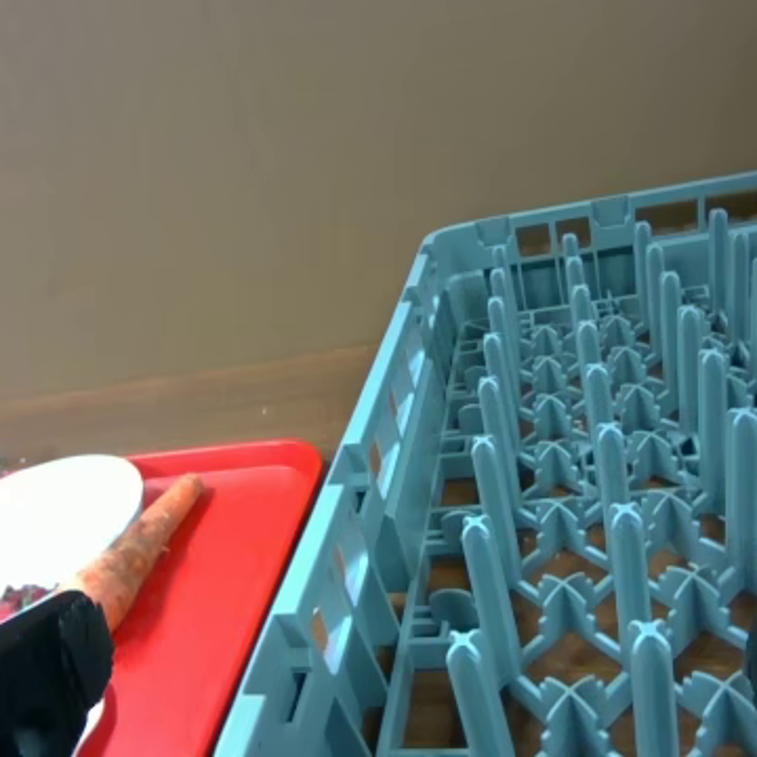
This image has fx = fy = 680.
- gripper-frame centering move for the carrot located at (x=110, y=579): left by 0.170 metres; down by 0.180 metres
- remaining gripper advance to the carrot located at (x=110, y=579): 0.214 metres
